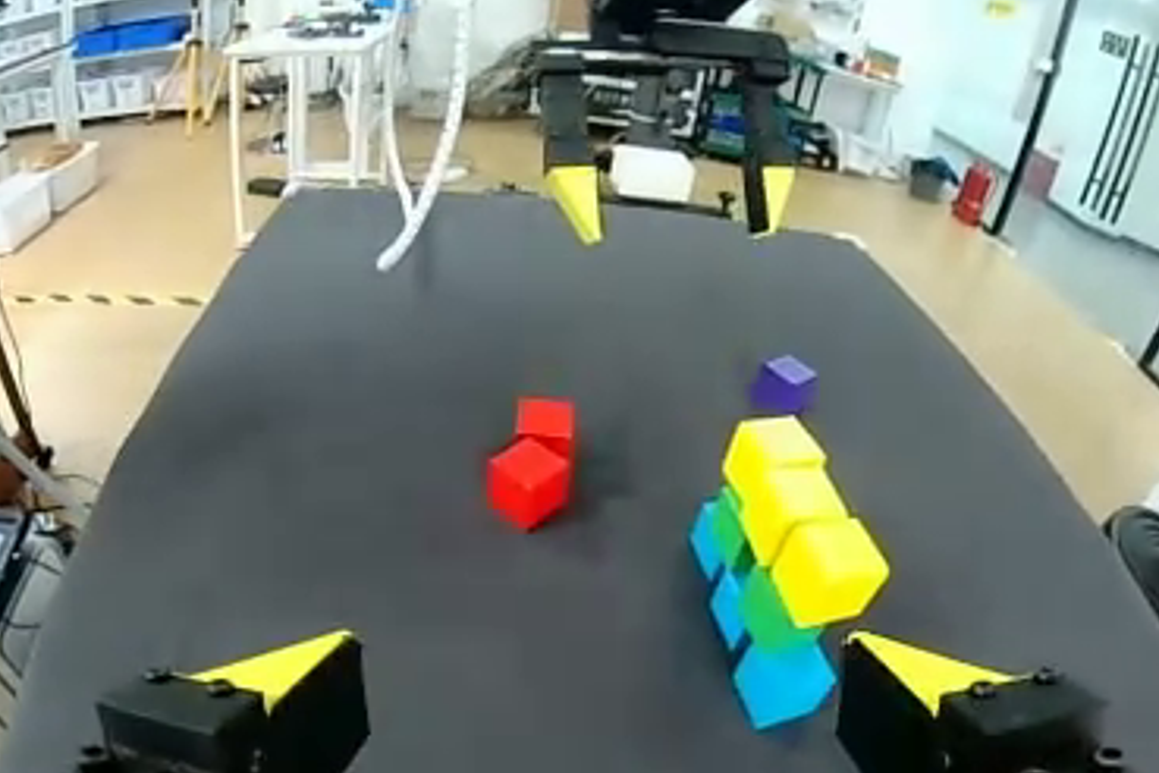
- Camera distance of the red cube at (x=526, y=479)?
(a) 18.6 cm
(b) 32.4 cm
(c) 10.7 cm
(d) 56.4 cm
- b
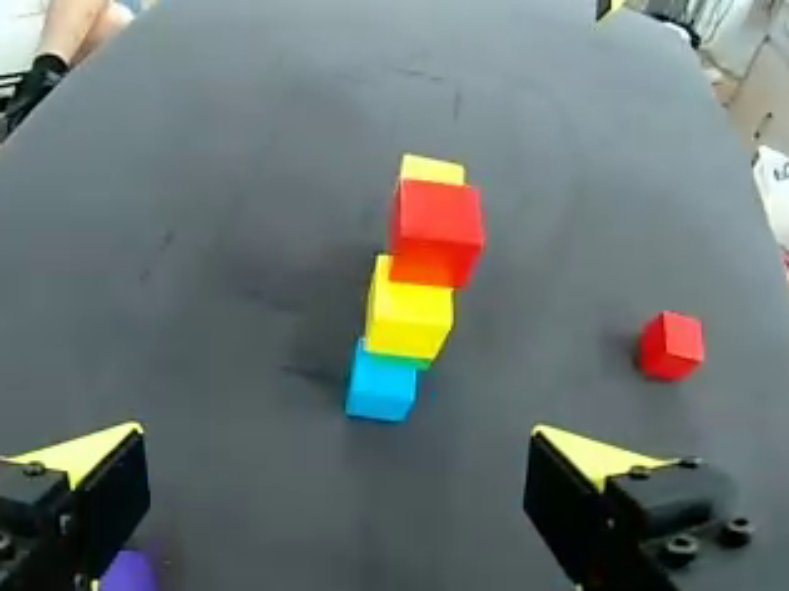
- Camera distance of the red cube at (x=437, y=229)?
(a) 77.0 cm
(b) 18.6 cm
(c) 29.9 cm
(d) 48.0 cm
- b
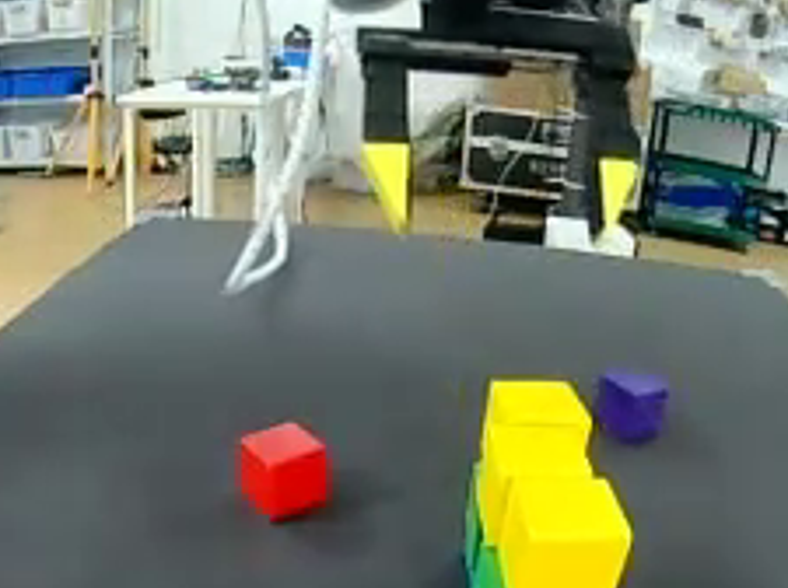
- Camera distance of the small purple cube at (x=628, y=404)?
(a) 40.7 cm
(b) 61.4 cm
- a
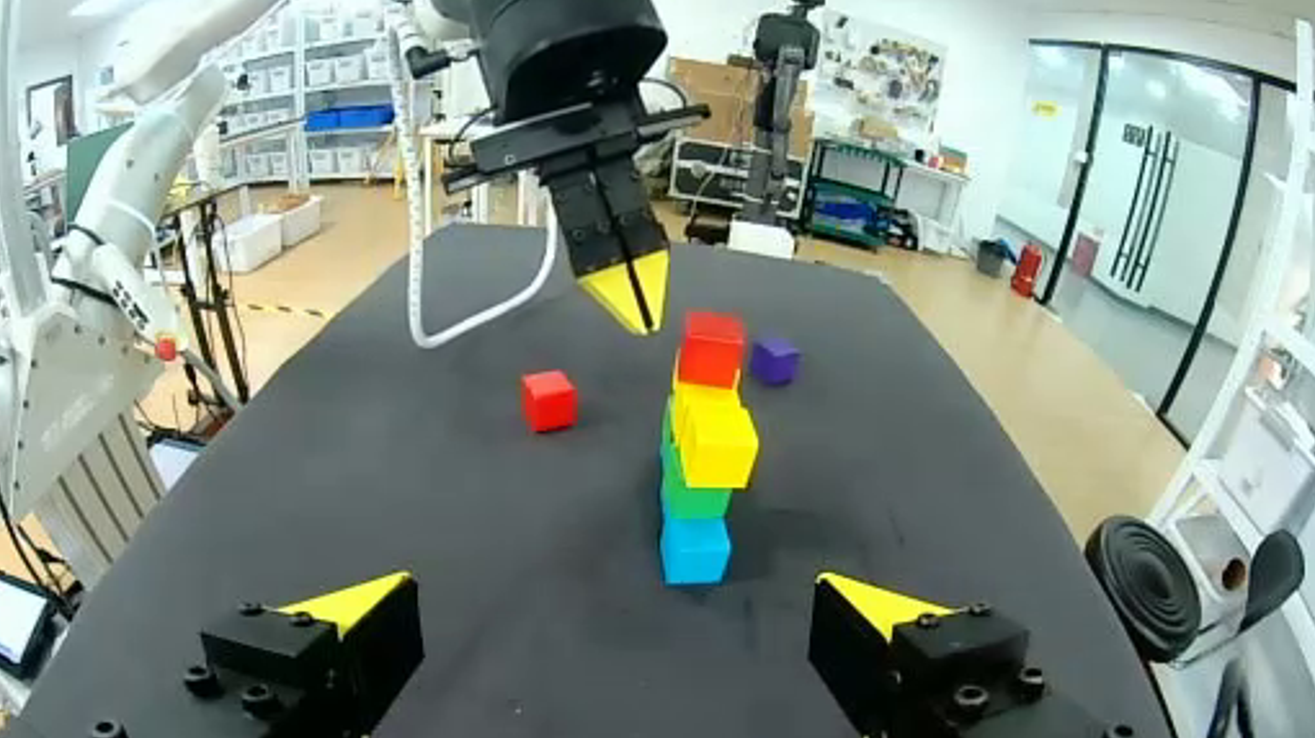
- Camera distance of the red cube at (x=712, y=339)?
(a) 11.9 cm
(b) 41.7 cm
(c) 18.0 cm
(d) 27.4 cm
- d
